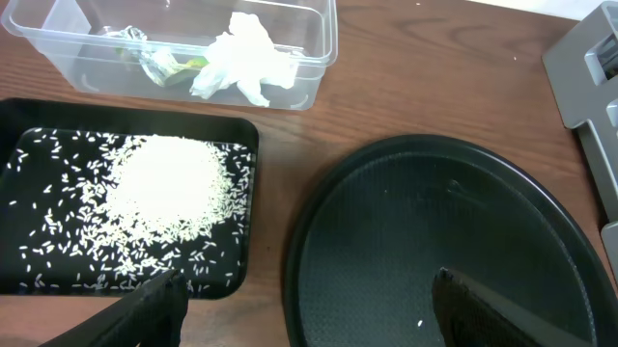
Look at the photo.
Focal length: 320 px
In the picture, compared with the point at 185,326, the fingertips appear higher.
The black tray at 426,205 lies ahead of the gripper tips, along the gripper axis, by 24.7 cm.
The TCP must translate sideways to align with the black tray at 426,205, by 13.7 cm to the right.
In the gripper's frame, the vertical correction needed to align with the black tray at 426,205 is 12.5 cm down.
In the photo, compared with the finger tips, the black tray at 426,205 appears higher.
